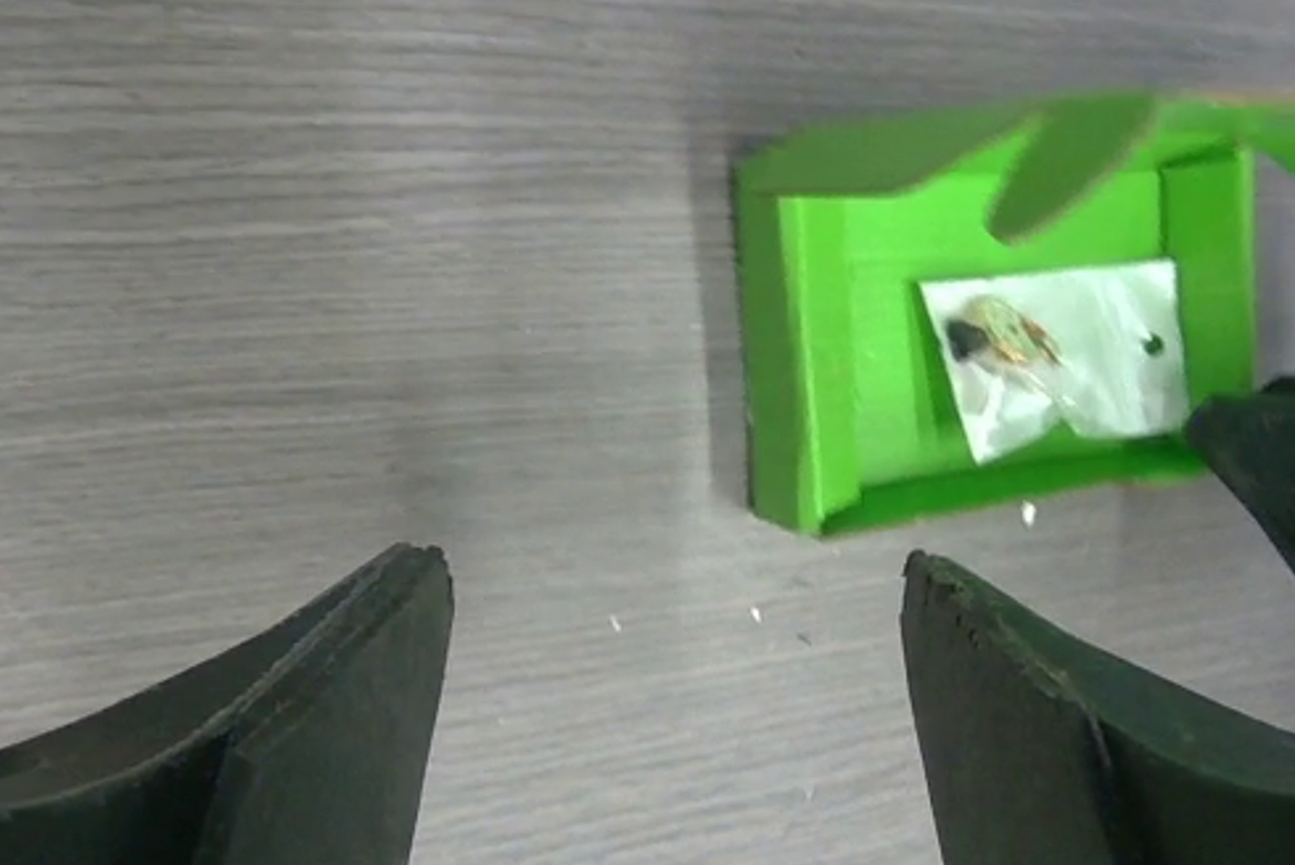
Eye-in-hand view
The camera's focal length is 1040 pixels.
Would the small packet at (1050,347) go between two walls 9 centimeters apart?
Yes

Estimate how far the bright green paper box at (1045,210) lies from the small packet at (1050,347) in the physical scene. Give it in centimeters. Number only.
14.1

